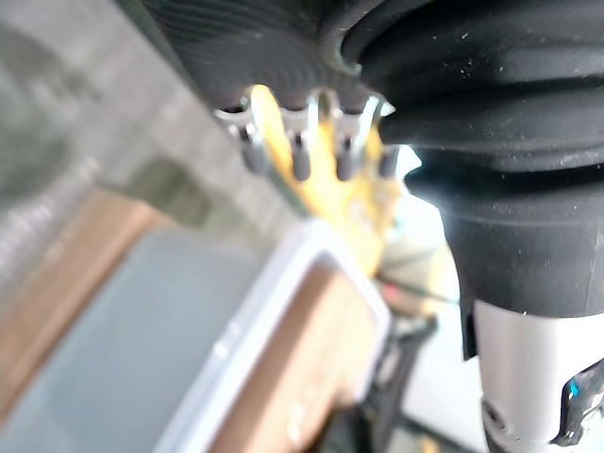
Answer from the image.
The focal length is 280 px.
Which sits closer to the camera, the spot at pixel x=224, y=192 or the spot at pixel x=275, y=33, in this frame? the spot at pixel x=275, y=33
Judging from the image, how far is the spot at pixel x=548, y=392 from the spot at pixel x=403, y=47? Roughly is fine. around 11 cm
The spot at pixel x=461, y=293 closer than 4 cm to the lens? no
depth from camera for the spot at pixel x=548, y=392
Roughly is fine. around 9 cm
